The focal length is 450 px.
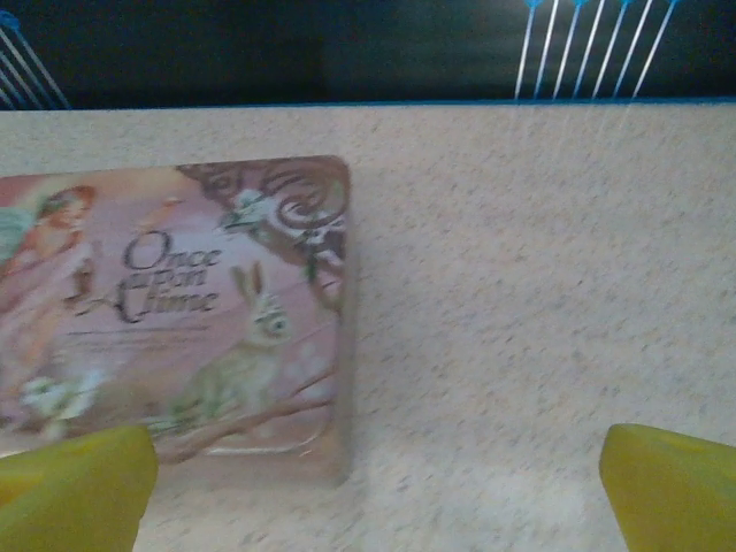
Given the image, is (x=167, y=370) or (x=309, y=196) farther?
(x=309, y=196)

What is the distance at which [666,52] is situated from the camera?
0.398m

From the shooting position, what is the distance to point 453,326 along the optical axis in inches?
11.77

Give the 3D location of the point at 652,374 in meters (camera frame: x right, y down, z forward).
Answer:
(0.170, 0.056, 0.268)

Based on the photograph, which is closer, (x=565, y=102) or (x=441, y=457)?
(x=441, y=457)

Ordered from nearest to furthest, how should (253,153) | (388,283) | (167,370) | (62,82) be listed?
(167,370) < (388,283) < (253,153) < (62,82)

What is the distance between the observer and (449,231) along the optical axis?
0.345m

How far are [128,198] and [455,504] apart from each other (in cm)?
25.9

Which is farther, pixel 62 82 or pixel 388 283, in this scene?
pixel 62 82

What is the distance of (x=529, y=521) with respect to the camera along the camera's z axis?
0.230m

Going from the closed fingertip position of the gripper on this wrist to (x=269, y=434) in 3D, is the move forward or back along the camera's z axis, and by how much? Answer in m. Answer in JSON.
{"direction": "forward", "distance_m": 0.089}

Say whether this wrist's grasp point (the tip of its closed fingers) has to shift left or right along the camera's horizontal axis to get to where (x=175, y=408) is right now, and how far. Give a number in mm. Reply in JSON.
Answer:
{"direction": "left", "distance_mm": 85}

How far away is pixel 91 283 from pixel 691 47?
0.504 meters

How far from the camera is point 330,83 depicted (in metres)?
0.462

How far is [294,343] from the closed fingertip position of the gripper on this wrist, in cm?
11.7

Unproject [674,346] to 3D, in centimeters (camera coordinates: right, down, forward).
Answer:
(18.9, 4.1, 27.6)

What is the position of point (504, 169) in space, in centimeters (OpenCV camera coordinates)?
(11.3, -9.4, 37.9)

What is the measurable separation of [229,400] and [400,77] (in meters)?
0.373

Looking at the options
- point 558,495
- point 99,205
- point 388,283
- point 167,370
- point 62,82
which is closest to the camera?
point 167,370

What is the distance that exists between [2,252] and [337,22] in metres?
0.326

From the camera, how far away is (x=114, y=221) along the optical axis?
0.262 metres

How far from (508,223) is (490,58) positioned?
0.184 m

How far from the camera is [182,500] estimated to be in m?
0.251

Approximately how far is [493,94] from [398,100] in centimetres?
9.7

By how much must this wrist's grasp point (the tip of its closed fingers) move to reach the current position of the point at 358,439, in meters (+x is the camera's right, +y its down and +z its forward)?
(-0.008, 0.058, 0.169)

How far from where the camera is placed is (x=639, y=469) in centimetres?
8.2

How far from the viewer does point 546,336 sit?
0.288 metres
